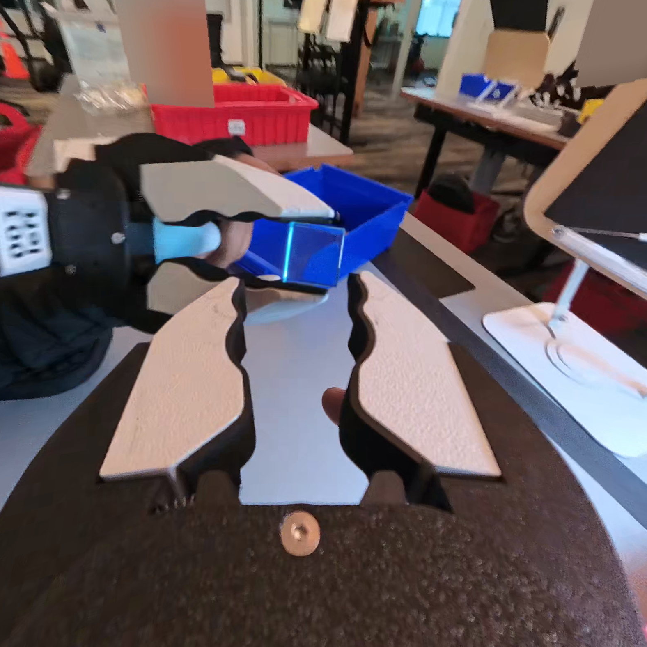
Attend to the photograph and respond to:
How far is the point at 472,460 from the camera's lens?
0.220 feet

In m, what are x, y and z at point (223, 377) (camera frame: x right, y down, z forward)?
(-0.025, 0.013, 0.081)

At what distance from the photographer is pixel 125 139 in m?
0.143

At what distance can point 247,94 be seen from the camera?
3.129ft

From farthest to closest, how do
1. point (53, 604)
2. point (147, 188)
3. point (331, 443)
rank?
point (331, 443)
point (147, 188)
point (53, 604)

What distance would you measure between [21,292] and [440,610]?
14.54 inches

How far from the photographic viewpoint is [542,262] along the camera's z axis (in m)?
2.094

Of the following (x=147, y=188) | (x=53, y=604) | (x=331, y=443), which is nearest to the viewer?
(x=53, y=604)

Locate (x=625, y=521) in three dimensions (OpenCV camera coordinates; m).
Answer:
(0.279, 0.182, 0.345)

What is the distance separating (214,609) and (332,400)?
10.2 centimetres

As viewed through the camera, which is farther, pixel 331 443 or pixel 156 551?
pixel 331 443

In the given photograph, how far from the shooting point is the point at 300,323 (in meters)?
0.473

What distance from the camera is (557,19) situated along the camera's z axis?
2.216 meters

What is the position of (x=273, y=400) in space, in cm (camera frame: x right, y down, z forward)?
(-5.9, 8.5, 38.1)

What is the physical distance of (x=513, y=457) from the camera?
0.224 ft

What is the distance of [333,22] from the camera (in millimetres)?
2256

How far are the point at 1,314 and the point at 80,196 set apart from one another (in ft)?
0.713

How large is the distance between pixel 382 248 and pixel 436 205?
1.557 meters

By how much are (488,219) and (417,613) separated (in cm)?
226.5

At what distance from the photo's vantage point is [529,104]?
1920 millimetres

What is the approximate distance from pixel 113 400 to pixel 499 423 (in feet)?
0.278
